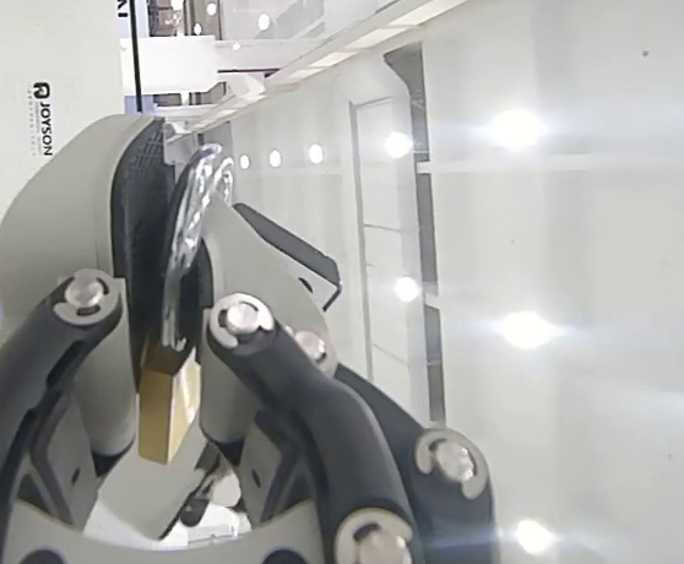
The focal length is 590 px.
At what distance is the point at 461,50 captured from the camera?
6.66 m

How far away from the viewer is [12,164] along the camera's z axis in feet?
8.68

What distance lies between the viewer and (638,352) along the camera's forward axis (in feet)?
19.40

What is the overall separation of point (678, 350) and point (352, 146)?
13.729 ft

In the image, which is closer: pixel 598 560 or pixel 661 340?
pixel 661 340

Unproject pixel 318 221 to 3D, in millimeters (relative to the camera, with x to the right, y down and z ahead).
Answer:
(-329, -879, 8837)

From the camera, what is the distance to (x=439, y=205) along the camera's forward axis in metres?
7.28

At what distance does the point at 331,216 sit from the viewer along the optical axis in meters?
8.58

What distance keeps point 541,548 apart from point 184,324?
777.1 cm

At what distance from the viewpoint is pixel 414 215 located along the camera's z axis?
302.51 inches

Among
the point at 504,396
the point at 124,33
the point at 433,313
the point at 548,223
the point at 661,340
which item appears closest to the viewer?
the point at 124,33

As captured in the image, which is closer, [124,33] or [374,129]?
[124,33]

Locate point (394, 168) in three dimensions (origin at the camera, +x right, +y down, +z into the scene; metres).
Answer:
(0.661, -1.424, 7.693)

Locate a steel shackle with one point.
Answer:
(189, 223)

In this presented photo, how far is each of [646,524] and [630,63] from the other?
400.0 centimetres

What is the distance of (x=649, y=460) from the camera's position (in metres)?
6.05

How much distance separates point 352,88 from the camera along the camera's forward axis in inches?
310.88

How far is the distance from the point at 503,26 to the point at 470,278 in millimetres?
2731
